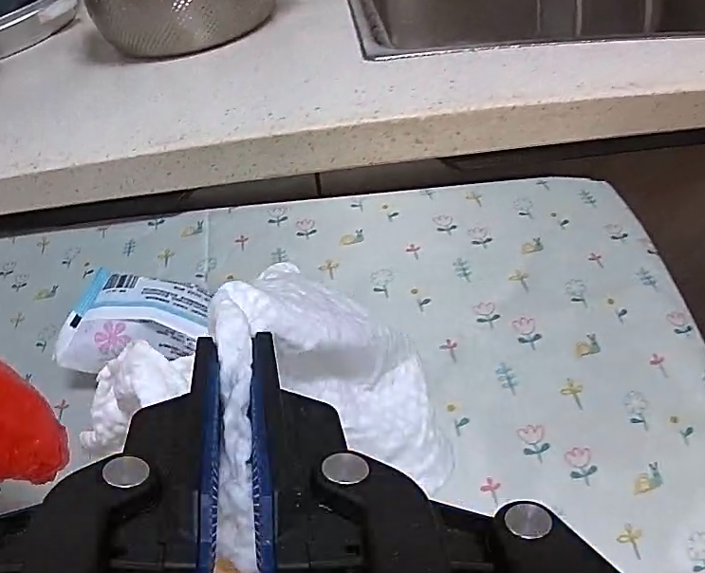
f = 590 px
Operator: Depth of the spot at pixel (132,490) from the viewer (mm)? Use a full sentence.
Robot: From the lens, the spot at pixel (132,490) is about 73mm away.
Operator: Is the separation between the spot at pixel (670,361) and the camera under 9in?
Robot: no
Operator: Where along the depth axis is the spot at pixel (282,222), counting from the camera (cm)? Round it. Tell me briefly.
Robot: The depth of the spot at pixel (282,222) is 47cm.
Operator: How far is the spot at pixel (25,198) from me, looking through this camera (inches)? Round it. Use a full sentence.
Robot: Measured from the camera, the spot at pixel (25,198) is 18in away.
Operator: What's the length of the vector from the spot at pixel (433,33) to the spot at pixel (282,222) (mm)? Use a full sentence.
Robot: Measured point to point, the spot at pixel (433,33) and the spot at pixel (282,222) are 551mm apart.
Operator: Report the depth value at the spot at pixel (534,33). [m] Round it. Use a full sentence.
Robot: In this image, the depth of the spot at pixel (534,33) is roughly 0.87m.
